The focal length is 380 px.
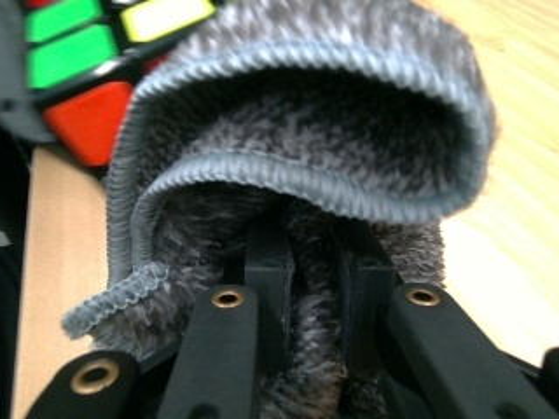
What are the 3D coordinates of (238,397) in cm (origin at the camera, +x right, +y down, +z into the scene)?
(-0.5, 2.4, 4.8)

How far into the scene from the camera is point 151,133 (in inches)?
2.97

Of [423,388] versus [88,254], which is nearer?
[423,388]

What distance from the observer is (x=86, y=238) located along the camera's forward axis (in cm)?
23.0

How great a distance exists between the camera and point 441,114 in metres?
0.062

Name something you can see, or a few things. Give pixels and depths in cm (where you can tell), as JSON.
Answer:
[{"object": "cube", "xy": [89, 53]}, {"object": "grey fuzzy pouch", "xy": [322, 147], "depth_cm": 6.9}]

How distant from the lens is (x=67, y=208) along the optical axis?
0.246 metres

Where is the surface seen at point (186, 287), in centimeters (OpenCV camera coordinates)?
(-2.2, 1.9, 9.0)

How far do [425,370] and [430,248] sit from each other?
53 millimetres

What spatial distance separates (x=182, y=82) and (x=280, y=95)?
18 mm

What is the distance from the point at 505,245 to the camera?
21.9 cm

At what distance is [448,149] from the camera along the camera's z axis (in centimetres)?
6.4

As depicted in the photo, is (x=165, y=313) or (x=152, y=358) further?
(x=165, y=313)

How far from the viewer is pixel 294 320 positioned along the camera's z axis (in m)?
0.085

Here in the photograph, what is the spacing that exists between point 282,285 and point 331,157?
1.01 inches

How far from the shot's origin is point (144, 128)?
7.4 centimetres

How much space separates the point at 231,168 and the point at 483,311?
179 mm

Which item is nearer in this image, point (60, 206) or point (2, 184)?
point (60, 206)
